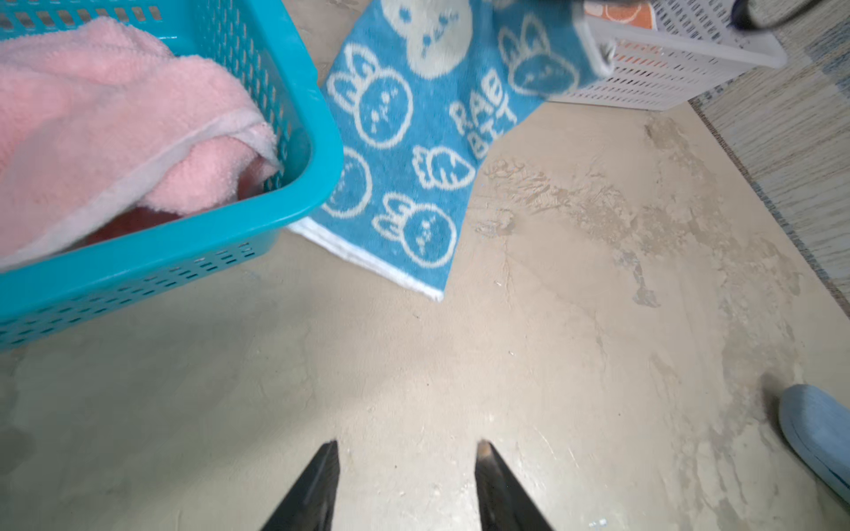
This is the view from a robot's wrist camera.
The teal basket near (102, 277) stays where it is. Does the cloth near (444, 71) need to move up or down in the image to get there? Down
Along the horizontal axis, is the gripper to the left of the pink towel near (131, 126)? No
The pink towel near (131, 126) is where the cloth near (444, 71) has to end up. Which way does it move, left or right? Left
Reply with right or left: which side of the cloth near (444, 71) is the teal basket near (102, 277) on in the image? Left
